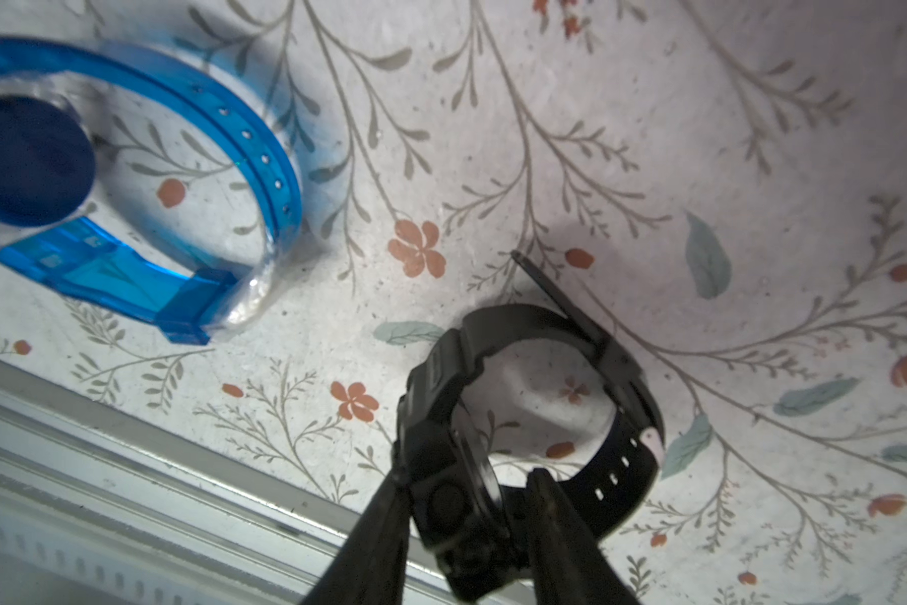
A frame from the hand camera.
the black watch z distance from camera: 0.084 m.
left/right shift for the black watch: Left: 0.009 m.
wrist image vertical delta from the gripper axis to the black watch: Up: 0.016 m.
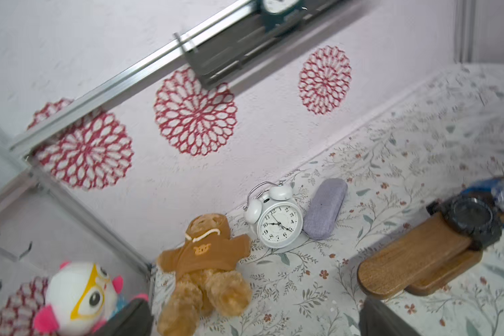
the alarm clock seen at (272, 213) z distance from camera: 0.452 m.
left/right shift for the alarm clock seen at (272, 213): Right: 0.024 m.
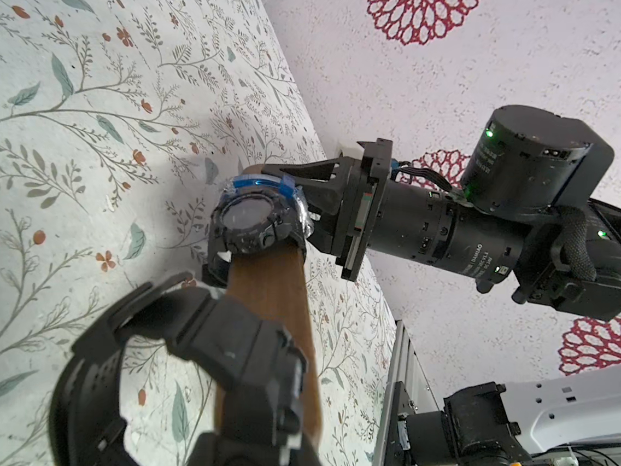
the watch seen at (259, 217) z distance from camera: 0.210 m.
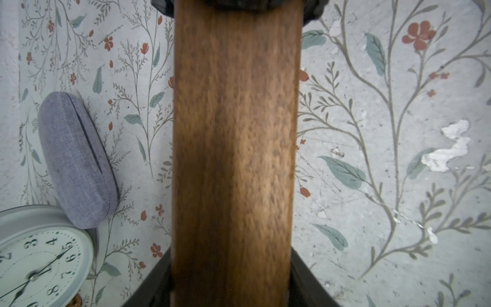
the alarm clock z distance from camera: 0.172 m.
